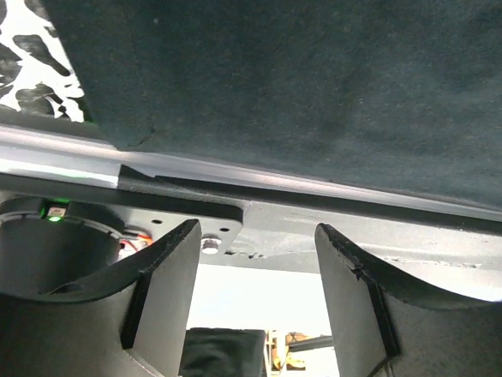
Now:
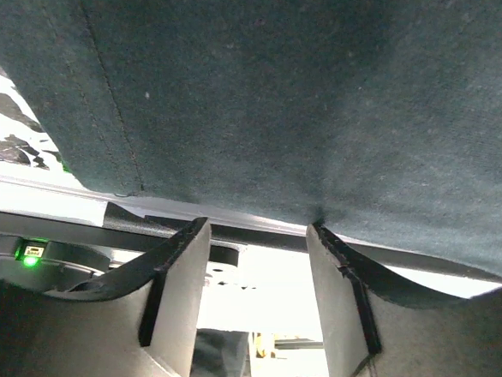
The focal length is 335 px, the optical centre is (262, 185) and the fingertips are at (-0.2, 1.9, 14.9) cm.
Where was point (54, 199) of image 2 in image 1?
[73, 162]
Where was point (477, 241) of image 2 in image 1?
[459, 170]
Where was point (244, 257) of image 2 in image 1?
[249, 215]
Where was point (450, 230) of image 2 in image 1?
[431, 159]
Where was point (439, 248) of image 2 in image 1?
[427, 184]
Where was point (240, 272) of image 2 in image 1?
[246, 231]
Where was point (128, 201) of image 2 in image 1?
[140, 157]
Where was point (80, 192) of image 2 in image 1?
[96, 150]
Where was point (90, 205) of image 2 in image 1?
[105, 167]
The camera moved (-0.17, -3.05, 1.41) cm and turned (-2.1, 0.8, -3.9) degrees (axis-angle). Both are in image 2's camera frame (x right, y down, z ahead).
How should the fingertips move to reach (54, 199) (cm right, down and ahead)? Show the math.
Match in image 1: (73, 162)
Lens distortion: small
Corrected for the turn = (73, 162) rotated by (2.1, -0.8, 3.9) degrees = (68, 136)
Shift in y = 136 − 199 = -63 px
Pixels from centre = 136 − 185 = -49 px
Depth = (focal length × move down − pixels from centre × move ahead) / shift = (335 × (-3.05) − (-49) × 1.41) / (-63) = (-1021.75 − (-69.09)) / (-63) = -952.66 / (-63) = 15.1 cm
Right of the camera = (x − centre x) × depth / focal length = (54 − 262) × 15.1 / 335 = -9.4 cm
Down from the camera = (y − centre y) × depth / focal length = (199 − 185) × 15.1 / 335 = 0.6 cm
Offset = (right, down, depth) − fingertips = (-9.4, 0.6, 15.1) − (-0.2, 1.9, 14.9) = (-9.2, -1.3, 0.2) cm
Between the fingers? no
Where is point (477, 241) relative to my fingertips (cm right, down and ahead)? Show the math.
Match in image 1: (459, 170)
Lens distortion: small
Corrected for the turn = (459, 170) rotated by (2.1, -0.8, 3.9) degrees = (454, 171)
Shift in y = 171 − 241 = -70 px
Pixels from centre = 171 − 185 = -14 px
Depth = (focal length × move down − pixels from centre × move ahead) / shift = (335 × (-3.05) − (-14) × 1.41) / (-70) = (-1021.75 − (-19.74)) / (-70) = -1002.01 / (-70) = 14.3 cm
Right of the camera = (x − centre x) × depth / focal length = (477 − 262) × 14.3 / 335 = 9.2 cm
Down from the camera = (y − centre y) × depth / focal length = (241 − 185) × 14.3 / 335 = 2.4 cm
Offset = (right, down, depth) − fingertips = (9.2, 2.4, 14.3) − (-0.2, 1.9, 14.9) = (9.4, 0.5, -0.6) cm
Between the fingers? no
